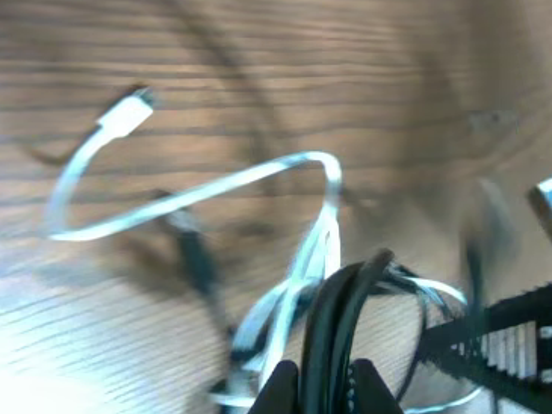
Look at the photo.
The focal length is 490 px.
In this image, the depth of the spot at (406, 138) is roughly 33.4 centimetres.
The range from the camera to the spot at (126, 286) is 23.0 centimetres.
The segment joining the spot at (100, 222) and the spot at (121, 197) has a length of 1.4 centimetres.
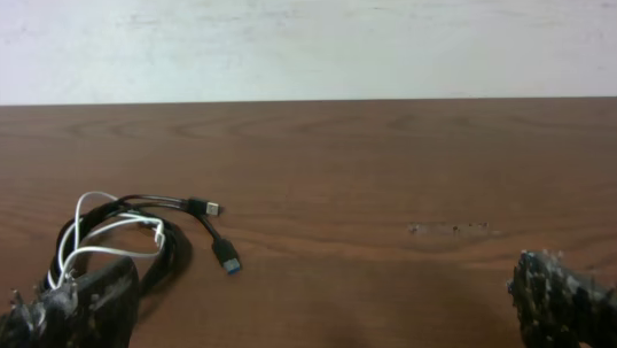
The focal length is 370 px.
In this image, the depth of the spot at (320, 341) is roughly 26.5 centimetres.
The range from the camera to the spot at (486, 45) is 52.2 centimetres.
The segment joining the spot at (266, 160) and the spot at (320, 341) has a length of 25.9 centimetres.
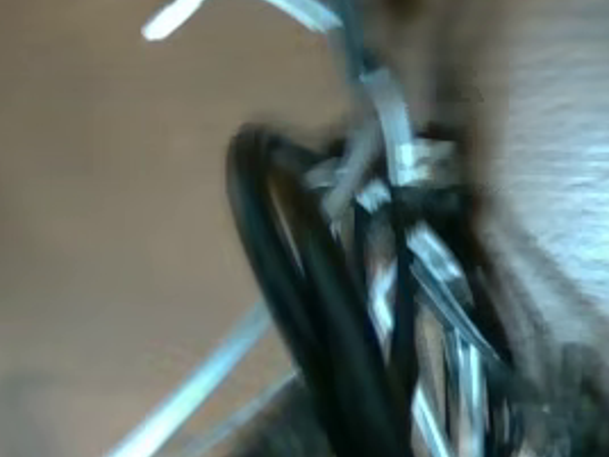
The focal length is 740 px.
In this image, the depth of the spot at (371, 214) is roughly 20.4 centimetres.
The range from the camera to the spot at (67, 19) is 26.8 centimetres.
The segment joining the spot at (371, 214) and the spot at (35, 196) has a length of 18.5 centimetres.
